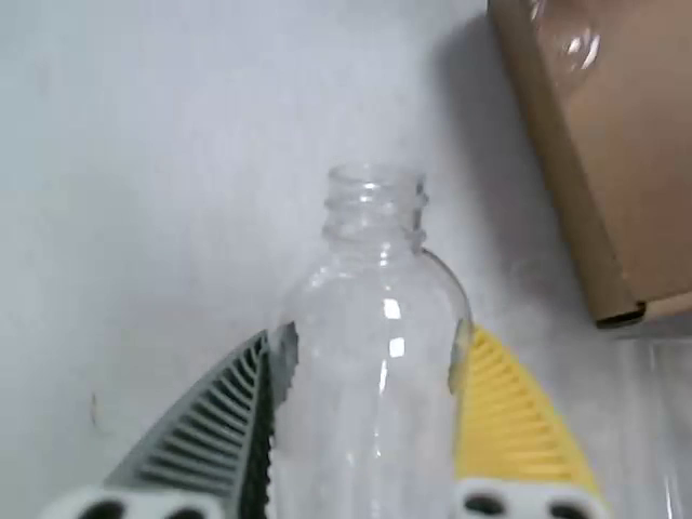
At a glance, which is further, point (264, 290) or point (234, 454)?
point (264, 290)

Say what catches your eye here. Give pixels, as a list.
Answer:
- uncapped clear bottle (372, 271)

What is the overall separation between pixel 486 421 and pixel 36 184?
262mm

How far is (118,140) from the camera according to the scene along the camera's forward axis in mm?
252

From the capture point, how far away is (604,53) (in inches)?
8.20

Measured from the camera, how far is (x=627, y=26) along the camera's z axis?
0.208 metres

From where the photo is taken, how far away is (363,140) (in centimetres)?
22.5

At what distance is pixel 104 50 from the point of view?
0.262 meters

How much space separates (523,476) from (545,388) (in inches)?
4.91

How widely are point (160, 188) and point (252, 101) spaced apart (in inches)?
2.48

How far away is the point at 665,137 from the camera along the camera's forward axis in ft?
0.650

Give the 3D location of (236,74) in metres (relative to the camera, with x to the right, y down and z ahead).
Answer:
(-0.056, -0.093, 0.244)

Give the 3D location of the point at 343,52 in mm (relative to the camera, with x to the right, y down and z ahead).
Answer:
(-2, -99, 233)

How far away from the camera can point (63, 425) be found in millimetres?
233

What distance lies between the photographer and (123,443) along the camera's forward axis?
0.738 feet

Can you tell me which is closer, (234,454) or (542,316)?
(234,454)

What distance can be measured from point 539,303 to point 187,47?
211mm
